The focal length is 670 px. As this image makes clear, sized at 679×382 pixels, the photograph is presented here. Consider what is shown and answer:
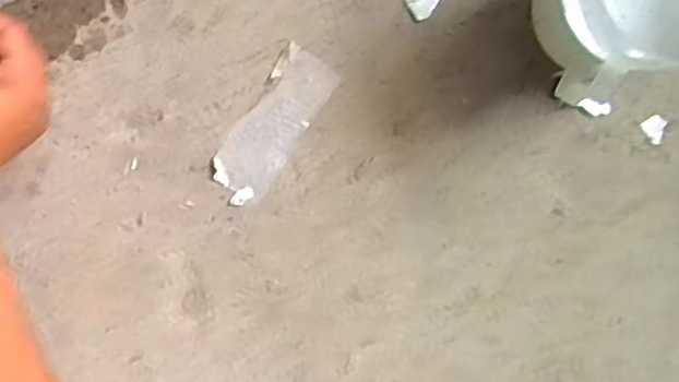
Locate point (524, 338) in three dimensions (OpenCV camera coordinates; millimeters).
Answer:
(141, 113, 510)

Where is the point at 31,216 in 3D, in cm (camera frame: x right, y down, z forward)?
(-23.5, 2.0, 50.9)

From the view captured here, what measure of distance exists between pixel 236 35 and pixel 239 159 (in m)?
0.093

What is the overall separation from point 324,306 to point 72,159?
0.221 metres

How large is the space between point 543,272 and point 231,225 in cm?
23.6

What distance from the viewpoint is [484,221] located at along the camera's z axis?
502 mm

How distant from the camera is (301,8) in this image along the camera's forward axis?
0.496 meters

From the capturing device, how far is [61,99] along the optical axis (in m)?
0.505

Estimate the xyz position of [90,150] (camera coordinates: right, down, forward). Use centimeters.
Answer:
(-18.9, -3.1, 50.7)

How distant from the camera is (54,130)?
0.507 metres

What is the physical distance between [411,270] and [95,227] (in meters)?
0.242

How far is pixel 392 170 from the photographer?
50.2 cm

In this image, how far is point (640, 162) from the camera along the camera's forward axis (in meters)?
0.487

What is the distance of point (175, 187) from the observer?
1.661ft

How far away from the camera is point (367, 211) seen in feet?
1.657

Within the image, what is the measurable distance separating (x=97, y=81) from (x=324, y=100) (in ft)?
0.563

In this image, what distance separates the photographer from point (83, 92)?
1.654 feet

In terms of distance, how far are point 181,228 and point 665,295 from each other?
14.35 inches
